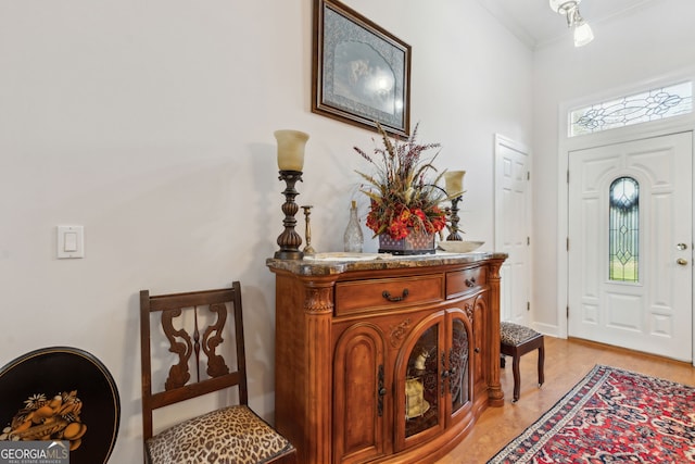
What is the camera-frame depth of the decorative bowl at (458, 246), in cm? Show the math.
Edge pixels: (438, 246), (482, 246)
Actual size parallel to the image plane: about 28.7 cm
Size in the image = 482 - 438 = 44 px
Focal length: about 330 px
Distance = focal length * actual size / size in the image = 330 * 28.7 / 44 = 215.2 cm
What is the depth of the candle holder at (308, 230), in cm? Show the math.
Edge pixels: (307, 205), (309, 255)
Actual size parallel to the image plane: about 25.5 cm
Size in the image = sqrt((309 - 307)^2 + (255 - 205)^2) = 50 px
Distance = focal length * actual size / size in the image = 330 * 25.5 / 50 = 168.3 cm
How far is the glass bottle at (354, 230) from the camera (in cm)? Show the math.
Edge pixels: (353, 200), (353, 253)
Actual size parallel to the image plane: about 29.9 cm
Size in the image = 253 - 200 = 53 px
Distance = focal length * actual size / size in the image = 330 * 29.9 / 53 = 186.2 cm
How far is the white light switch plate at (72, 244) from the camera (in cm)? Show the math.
Edge pixels: (70, 225), (70, 258)
Actual size parallel to the image plane: about 12.0 cm
Size in the image = 258 - 225 = 33 px
Distance = focal length * actual size / size in the image = 330 * 12.0 / 33 = 120.0 cm
